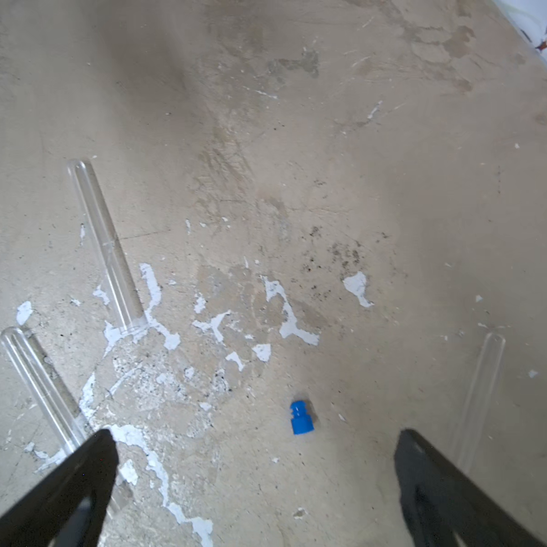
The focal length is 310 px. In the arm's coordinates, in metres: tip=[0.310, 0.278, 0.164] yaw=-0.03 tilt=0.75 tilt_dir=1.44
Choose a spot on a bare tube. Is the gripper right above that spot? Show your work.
Bare tube: at (128, 314)
Where the gripper would land: (240, 400)
Offset right in the image: about -0.092 m
Offset up in the image: about 0.060 m
Image right, in the arm's axes = (cos(yaw), sin(yaw)) = (cos(-0.03), sin(-0.03)) = (1.000, -0.030)
Image up, in the arm's axes = (-sin(yaw), cos(yaw)) = (0.030, 1.000)
Move = offset right * image right + offset up * image up = -0.092 * (1.000, -0.030) + 0.060 * (0.030, 1.000) = (-0.090, 0.063) m
Goal = tip + move = (0.310, 0.278) + (-0.090, 0.063) = (0.220, 0.341) m
Length of the move = sqrt((-0.090)^2 + 0.063^2) = 0.110 m
Lined up (within 0.02 m)? 0.110 >= 0.02, so no
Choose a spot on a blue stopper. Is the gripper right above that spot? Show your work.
Blue stopper: at (301, 422)
Where the gripper would land: (240, 400)
Offset right in the image: about 0.045 m
Offset up in the image: about -0.014 m
Image right, in the arm's axes = (cos(yaw), sin(yaw)) = (cos(-0.03), sin(-0.03)) = (1.000, -0.030)
Image up, in the arm's axes = (-sin(yaw), cos(yaw)) = (0.030, 1.000)
Move = offset right * image right + offset up * image up = 0.045 * (1.000, -0.030) + (-0.014) * (0.030, 1.000) = (0.045, -0.015) m
Goal = tip + move = (0.310, 0.278) + (0.045, -0.015) = (0.355, 0.263) m
Length of the move = sqrt(0.045^2 + (-0.015)^2) = 0.047 m
Lined up (within 0.02 m)? 0.047 >= 0.02, so no
